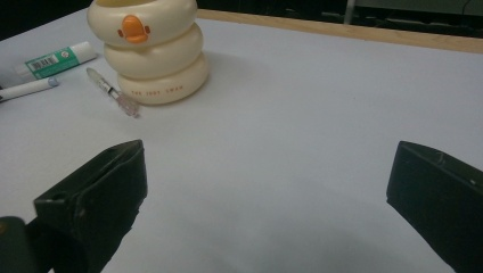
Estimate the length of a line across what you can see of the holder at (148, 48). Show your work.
Physical size ≈ 9.5 cm
Edge pixels: (104, 52), (202, 52)
Size in the image = 202 - 104 = 98 px
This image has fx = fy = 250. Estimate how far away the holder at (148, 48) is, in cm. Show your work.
Depth = focal length * physical size / size in the image = 250 * 9.5 / 98 = 24.2 cm
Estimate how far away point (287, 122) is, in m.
0.237
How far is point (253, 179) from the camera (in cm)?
19.5
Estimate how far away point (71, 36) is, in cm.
44.3
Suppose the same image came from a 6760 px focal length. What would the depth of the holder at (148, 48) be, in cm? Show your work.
Depth = focal length * physical size / size in the image = 6760 * 9.5 / 98 = 655.3 cm
